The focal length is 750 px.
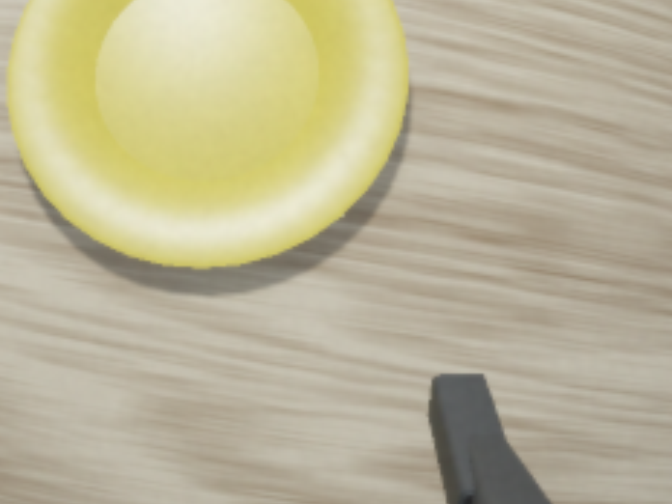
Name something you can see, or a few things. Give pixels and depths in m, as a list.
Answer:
- plate (207, 79): 0.331 m

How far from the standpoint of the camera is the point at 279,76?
1.099ft

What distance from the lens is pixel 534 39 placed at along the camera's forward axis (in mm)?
356

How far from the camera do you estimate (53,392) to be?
0.311m

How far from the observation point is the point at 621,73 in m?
0.359
